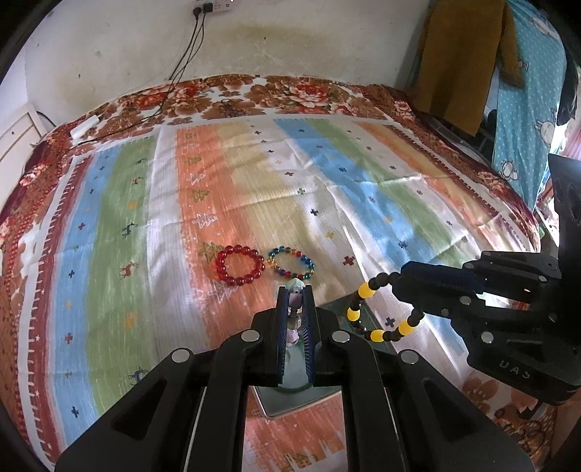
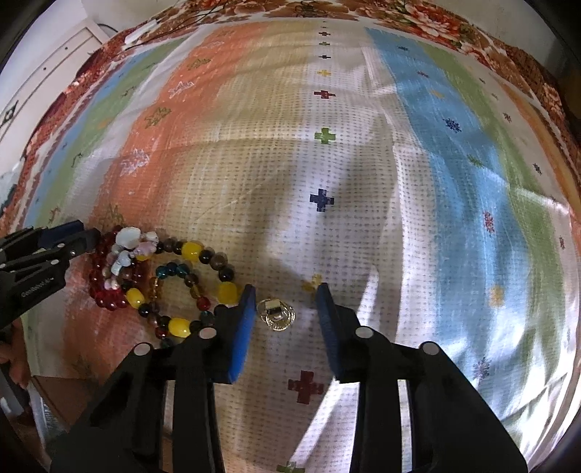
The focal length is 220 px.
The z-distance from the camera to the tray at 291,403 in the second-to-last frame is 19.6 cm.
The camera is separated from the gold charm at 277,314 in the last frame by 11.9 cm.
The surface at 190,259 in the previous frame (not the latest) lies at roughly 29.9 cm from the camera.
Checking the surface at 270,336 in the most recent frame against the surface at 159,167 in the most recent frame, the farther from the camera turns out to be the surface at 159,167 in the most recent frame.
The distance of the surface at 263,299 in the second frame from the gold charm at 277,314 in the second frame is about 1.2 cm.
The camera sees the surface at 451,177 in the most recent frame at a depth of 13.8 cm.
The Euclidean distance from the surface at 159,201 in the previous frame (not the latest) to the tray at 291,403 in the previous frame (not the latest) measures 39.6 cm.
